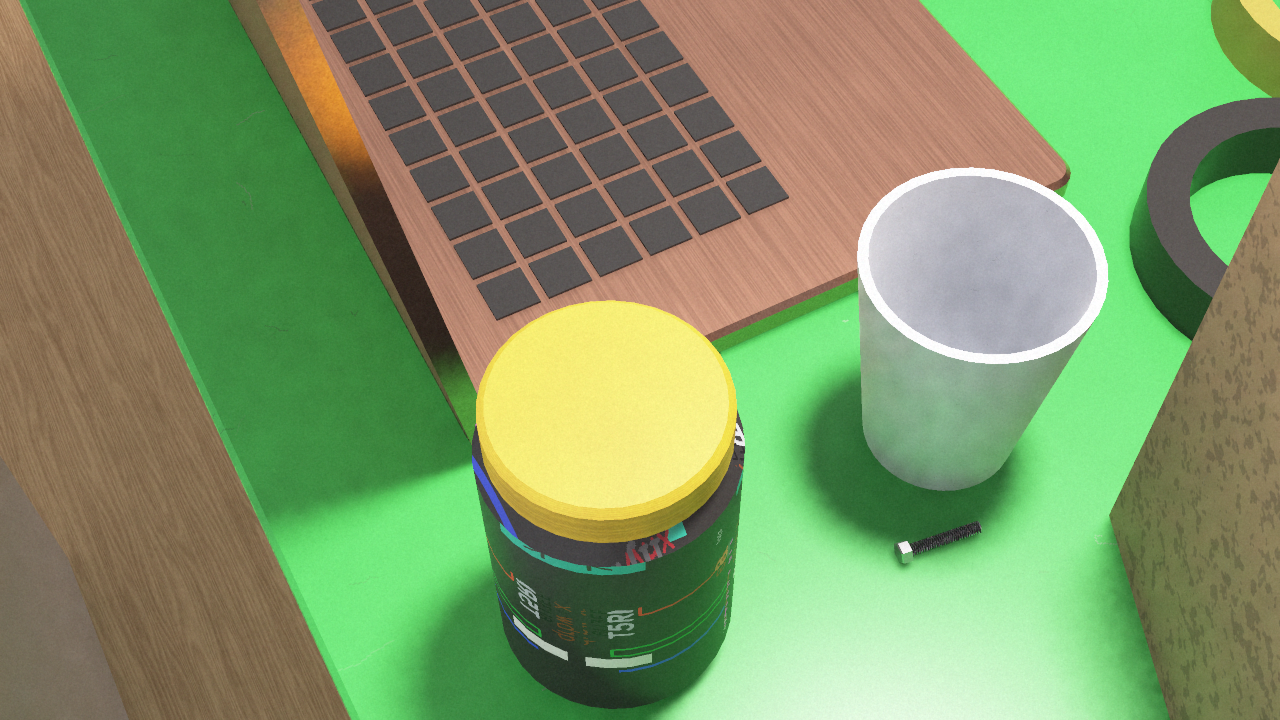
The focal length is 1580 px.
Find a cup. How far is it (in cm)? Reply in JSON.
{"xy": [972, 296], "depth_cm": 49.1}
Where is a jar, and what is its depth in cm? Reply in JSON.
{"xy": [610, 499], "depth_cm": 36.4}
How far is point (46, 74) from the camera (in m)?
1.89
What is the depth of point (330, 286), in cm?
54.3
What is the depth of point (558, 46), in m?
0.59
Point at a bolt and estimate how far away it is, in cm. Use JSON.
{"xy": [934, 541], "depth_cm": 48.0}
